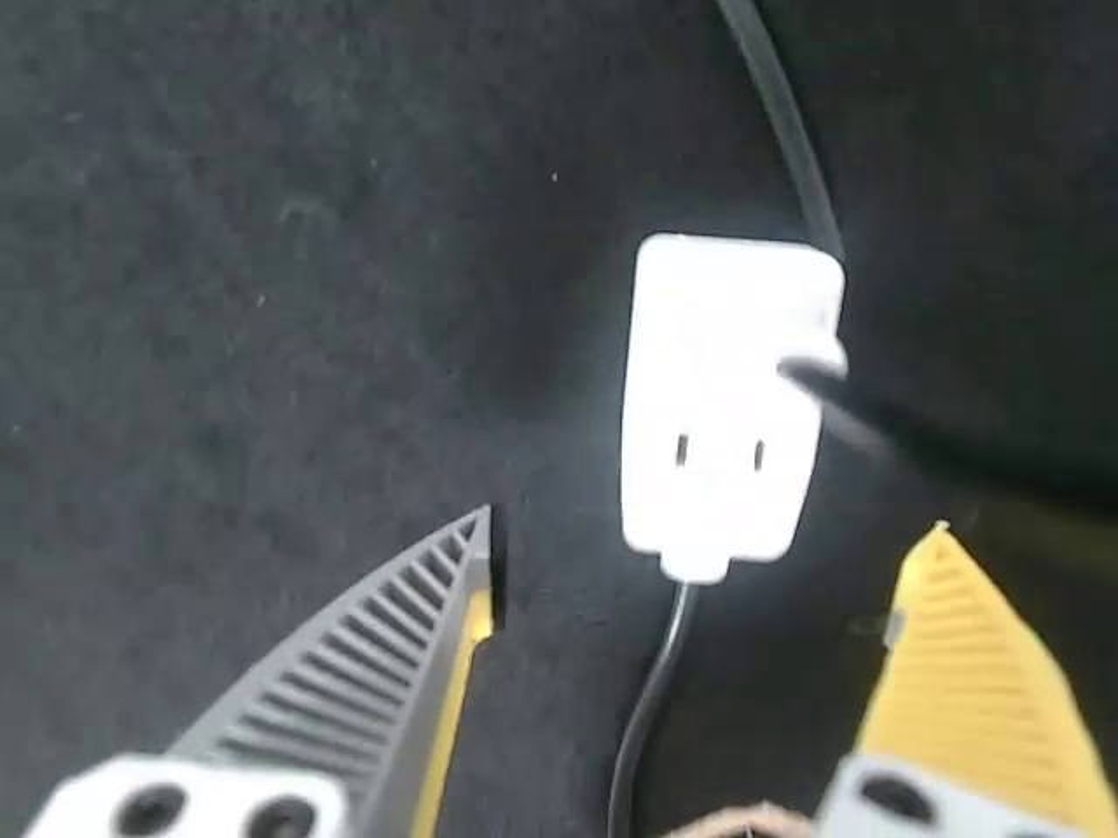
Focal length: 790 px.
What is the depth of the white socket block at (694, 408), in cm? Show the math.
True size ≈ 3.0 cm
Endpoints: (624, 402), (819, 420)
Size in pixels = sqrt((819 - 624)^2 + (420 - 402)^2) = 196 px
Depth = focal length * true size / size in pixels = 790 * 3.0 / 196 = 12.1 cm
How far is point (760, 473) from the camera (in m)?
0.12
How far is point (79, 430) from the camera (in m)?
0.15
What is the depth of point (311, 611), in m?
0.16
